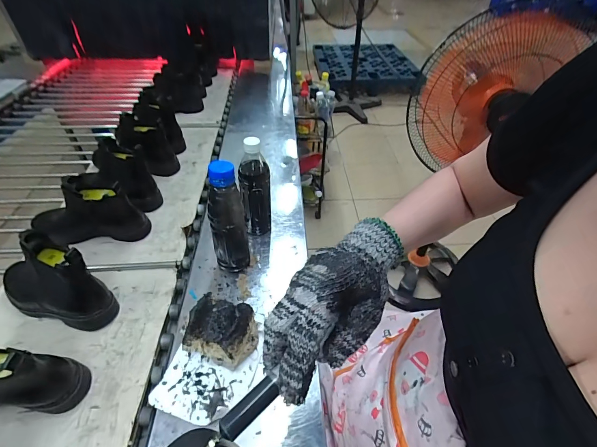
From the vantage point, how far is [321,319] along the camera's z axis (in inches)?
9.81

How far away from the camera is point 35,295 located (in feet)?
1.779

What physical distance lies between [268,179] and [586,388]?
51.3 centimetres

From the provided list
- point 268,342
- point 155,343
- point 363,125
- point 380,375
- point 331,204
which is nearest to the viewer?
point 268,342

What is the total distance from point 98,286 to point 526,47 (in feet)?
3.444

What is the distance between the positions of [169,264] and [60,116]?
39.71 inches

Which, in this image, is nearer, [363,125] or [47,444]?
[47,444]

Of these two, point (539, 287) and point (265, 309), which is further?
point (265, 309)

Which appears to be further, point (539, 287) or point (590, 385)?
point (539, 287)

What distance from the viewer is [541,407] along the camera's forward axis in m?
0.184

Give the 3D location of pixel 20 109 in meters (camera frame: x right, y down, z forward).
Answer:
(-1.042, -0.426, 1.192)

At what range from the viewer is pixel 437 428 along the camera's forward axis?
0.297 meters

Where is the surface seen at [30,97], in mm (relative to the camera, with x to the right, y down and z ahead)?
(-1053, -494, 1250)

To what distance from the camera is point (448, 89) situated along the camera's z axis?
990 mm

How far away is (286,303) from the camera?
27.3 cm

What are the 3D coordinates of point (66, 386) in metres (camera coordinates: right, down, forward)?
(-0.317, 0.223, 0.435)

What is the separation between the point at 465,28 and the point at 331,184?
3.074 feet

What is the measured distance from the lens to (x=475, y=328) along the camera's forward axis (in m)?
0.227

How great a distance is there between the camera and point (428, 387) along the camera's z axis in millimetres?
324

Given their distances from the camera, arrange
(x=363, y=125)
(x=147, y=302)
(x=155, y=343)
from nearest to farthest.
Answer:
(x=155, y=343) → (x=147, y=302) → (x=363, y=125)

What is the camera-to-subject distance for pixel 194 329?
1.466ft

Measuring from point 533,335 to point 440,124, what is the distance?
865 mm

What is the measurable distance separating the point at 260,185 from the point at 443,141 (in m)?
0.672
